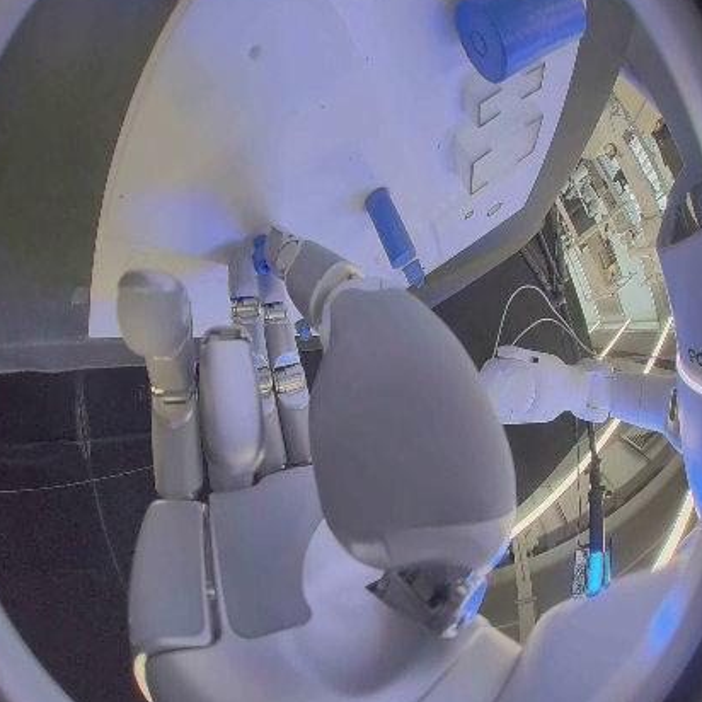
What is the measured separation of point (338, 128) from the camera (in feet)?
0.289

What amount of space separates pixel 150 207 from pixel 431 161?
0.558 ft

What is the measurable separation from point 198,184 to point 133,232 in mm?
42

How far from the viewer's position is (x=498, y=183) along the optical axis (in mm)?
182

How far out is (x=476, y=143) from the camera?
111 millimetres

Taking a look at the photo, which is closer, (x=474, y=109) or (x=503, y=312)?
(x=474, y=109)

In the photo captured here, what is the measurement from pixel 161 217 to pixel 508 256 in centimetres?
81.9

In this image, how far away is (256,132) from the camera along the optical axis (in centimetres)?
7.2

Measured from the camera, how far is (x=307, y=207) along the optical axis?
0.127 metres

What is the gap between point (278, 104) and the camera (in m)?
0.066

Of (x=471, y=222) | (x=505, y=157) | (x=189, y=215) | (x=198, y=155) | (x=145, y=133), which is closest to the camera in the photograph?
(x=145, y=133)

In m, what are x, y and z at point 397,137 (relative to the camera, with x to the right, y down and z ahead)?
(0.029, -0.095, 0.106)

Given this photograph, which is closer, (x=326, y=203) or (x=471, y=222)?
(x=326, y=203)

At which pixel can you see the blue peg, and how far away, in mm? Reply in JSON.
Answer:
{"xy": [391, 234], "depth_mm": 120}

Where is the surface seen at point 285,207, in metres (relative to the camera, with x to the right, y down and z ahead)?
(-0.037, -0.067, 0.119)

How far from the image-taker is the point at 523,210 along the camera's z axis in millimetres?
310

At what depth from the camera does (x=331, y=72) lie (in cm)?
6.3

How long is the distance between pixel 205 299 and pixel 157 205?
0.299 ft
